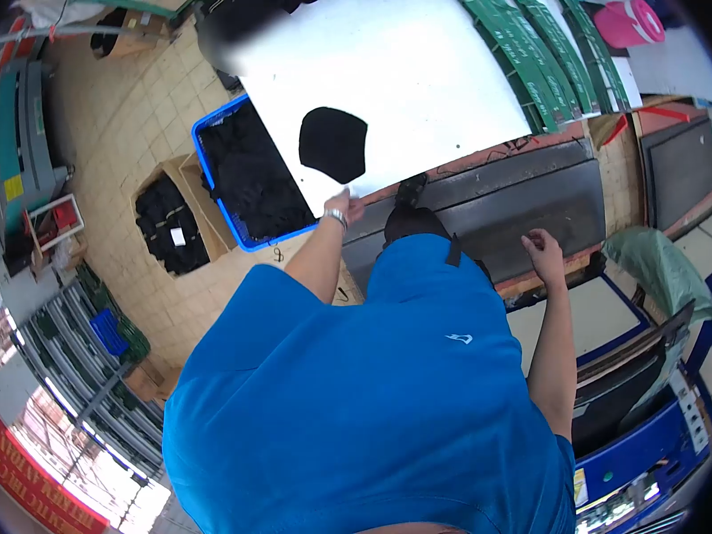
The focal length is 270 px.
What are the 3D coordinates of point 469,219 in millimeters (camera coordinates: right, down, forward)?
(584, -244, 1304)

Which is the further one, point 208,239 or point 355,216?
point 208,239

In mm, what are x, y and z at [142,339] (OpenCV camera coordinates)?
(-2365, 818, 2276)

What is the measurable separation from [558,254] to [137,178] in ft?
8.046

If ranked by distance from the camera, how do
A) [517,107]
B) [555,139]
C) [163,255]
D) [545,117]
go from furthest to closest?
1. [163,255]
2. [555,139]
3. [517,107]
4. [545,117]

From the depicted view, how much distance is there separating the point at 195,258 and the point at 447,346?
129.2 cm

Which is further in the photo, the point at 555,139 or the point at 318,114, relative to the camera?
the point at 555,139

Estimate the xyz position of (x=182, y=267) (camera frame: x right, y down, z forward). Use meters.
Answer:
(-0.922, 0.000, 1.251)

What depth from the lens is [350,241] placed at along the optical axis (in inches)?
58.36

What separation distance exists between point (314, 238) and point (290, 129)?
373 mm

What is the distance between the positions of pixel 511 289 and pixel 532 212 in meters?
0.498

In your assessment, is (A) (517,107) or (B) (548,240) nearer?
(B) (548,240)

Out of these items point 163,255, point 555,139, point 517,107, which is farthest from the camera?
point 163,255

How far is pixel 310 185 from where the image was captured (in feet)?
2.370

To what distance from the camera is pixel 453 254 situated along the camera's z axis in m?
0.480

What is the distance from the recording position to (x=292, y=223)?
3.411ft

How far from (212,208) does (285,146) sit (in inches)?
26.55

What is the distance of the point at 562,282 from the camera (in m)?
0.404

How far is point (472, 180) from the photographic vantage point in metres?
1.183

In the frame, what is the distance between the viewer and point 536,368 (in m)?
0.359

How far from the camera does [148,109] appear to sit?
1217 mm

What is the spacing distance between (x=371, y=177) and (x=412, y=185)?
2.085 ft

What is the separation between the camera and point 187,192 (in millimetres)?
1060
